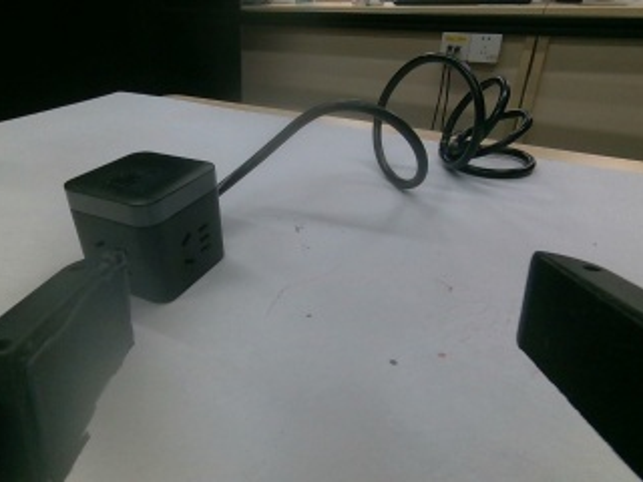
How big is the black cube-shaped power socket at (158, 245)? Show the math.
True size ≈ 8.1 cm
Edges: (133, 156), (173, 297)
Apparent size = √((173 - 133)² + (297 - 156)²) = 147 px
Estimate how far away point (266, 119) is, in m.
0.52
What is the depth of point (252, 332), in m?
0.20
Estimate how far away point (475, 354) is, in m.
0.19
